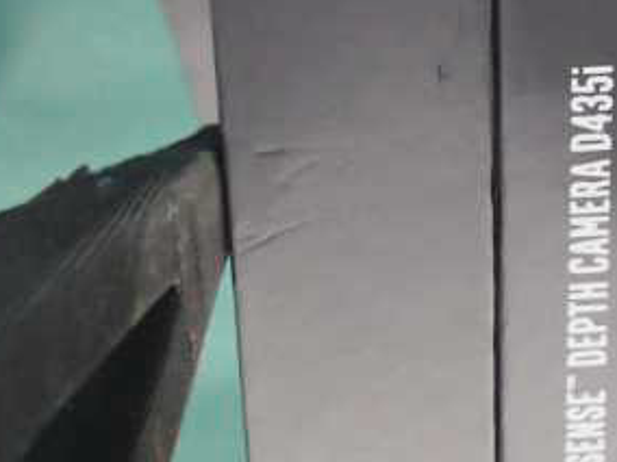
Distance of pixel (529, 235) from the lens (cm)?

16.0 centimeters.

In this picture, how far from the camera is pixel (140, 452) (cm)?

14.4 centimeters.

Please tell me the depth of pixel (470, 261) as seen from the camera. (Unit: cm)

16.1 centimeters.

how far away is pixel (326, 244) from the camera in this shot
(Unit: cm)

16.1 centimeters.

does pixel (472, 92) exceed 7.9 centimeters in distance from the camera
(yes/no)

Yes.

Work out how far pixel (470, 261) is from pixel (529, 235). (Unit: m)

0.007 meters.

